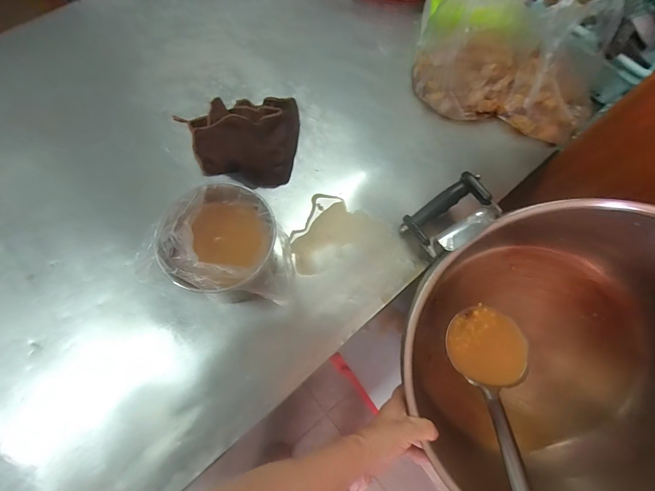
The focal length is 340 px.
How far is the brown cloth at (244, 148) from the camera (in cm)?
52.9
